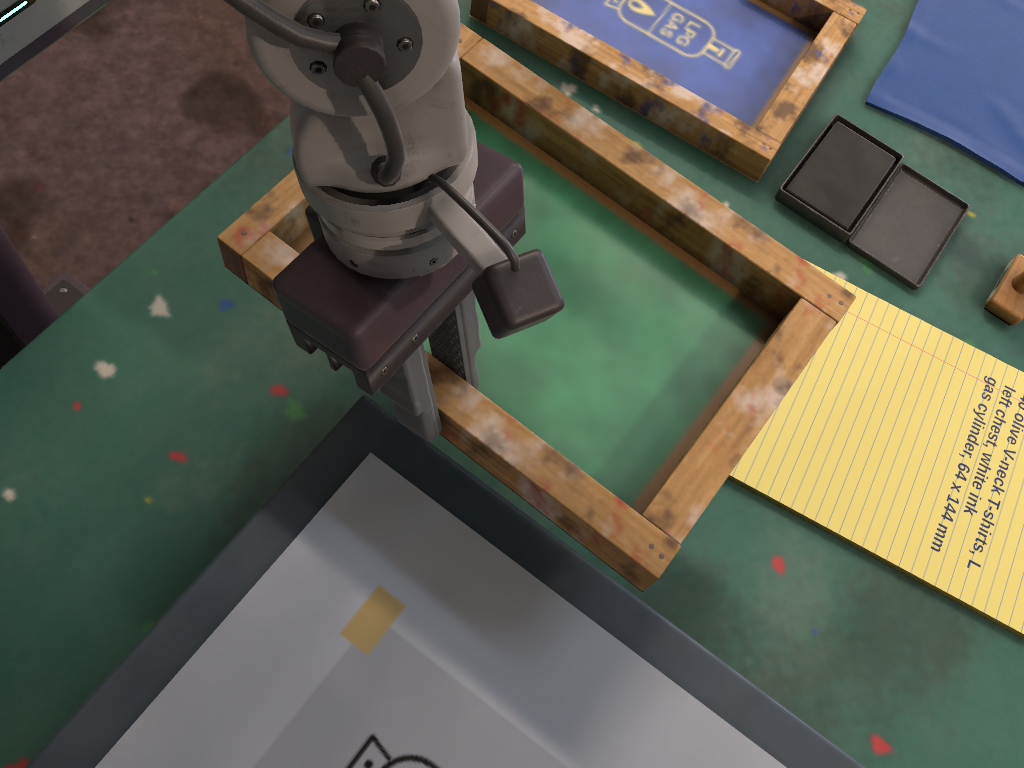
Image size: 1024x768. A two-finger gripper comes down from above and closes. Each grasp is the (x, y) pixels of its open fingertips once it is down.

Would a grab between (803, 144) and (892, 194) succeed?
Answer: Yes

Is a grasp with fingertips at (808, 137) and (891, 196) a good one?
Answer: Yes

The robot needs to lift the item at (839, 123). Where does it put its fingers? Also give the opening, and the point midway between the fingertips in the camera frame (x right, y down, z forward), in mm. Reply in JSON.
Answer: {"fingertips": [[794, 159], [875, 223]], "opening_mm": 90, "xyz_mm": [284, -170, 847]}

